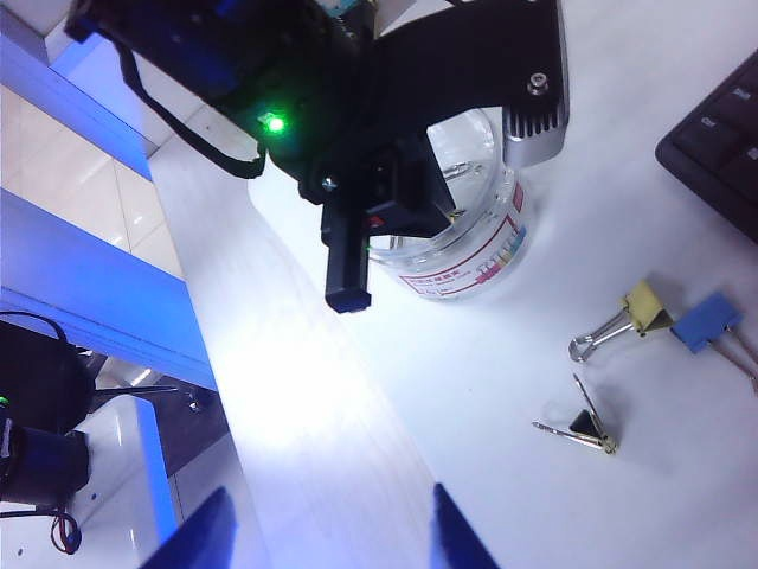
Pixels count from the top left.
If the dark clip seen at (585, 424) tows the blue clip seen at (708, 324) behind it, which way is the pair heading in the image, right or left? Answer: left
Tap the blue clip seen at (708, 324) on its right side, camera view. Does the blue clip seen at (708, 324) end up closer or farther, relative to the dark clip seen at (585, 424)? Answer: closer
